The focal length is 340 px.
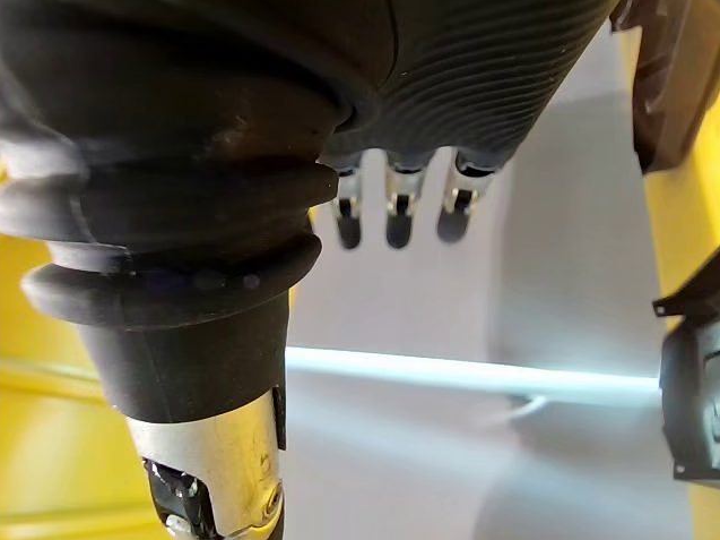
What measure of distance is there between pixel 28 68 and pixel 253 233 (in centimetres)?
3.4

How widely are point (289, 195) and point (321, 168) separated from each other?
0.47 inches

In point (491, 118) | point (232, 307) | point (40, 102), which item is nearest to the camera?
point (40, 102)

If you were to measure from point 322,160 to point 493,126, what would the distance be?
52 millimetres

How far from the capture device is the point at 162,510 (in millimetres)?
87

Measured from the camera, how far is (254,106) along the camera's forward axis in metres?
0.05

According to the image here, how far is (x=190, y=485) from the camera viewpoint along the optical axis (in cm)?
8.6

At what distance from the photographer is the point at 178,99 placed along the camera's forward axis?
47mm

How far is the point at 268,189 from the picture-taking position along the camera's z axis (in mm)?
59

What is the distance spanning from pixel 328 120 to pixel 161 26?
0.102ft

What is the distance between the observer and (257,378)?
3.23 inches

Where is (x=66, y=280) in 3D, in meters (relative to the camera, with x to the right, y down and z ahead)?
(-0.043, 0.001, 0.049)

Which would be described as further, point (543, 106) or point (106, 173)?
point (543, 106)

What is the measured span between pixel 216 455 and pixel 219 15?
0.09 m

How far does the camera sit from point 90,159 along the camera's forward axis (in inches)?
1.77

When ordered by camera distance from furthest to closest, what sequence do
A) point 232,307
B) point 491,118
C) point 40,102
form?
point 491,118 > point 232,307 > point 40,102

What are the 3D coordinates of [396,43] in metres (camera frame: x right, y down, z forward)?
(0.006, -0.040, 0.062)

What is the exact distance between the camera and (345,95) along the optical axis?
64 mm

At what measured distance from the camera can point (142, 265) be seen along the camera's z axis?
2.09 inches

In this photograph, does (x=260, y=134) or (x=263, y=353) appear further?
(x=263, y=353)

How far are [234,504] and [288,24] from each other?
0.11 m

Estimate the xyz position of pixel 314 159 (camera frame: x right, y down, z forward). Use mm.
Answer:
(-9, -22, 70)

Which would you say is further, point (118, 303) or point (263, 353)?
point (263, 353)
